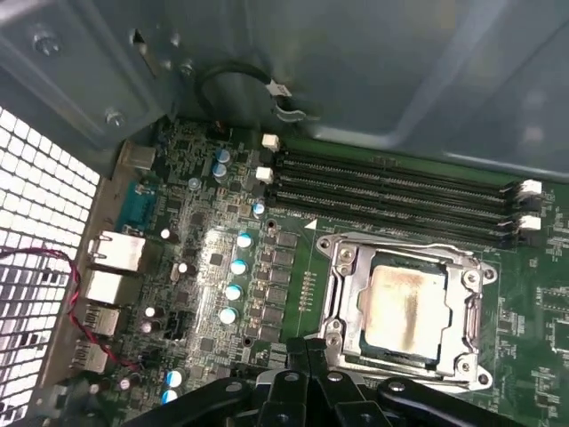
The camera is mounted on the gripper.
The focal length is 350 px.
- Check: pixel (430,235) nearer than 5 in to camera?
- No
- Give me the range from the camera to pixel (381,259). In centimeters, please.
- 19.6 cm, roughly.
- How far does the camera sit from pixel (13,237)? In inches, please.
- That's 5.0 in.
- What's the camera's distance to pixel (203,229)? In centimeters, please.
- Looks like 20.5 cm.
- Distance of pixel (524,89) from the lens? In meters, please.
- Somewhere near 0.143 m.
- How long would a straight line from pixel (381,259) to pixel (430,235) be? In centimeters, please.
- My estimate is 3.3 cm.
